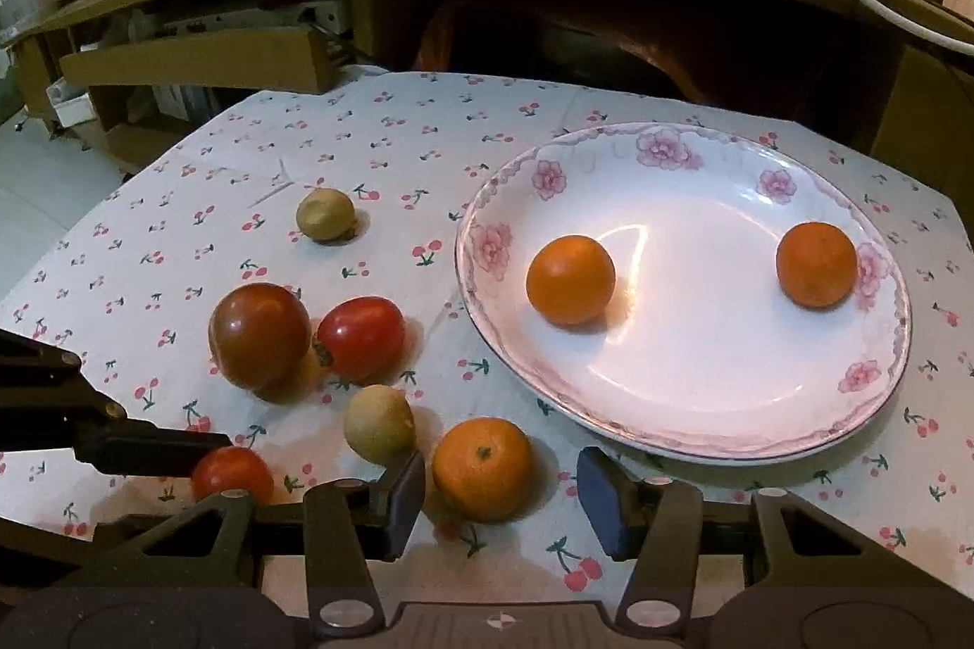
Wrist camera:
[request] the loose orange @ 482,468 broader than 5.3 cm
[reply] No.
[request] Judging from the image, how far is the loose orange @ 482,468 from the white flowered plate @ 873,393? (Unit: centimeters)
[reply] Roughly 12.7 cm.
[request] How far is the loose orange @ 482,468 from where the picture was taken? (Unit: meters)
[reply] Roughly 0.145 m.
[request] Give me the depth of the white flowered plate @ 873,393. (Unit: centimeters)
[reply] Roughly 13.7 cm.
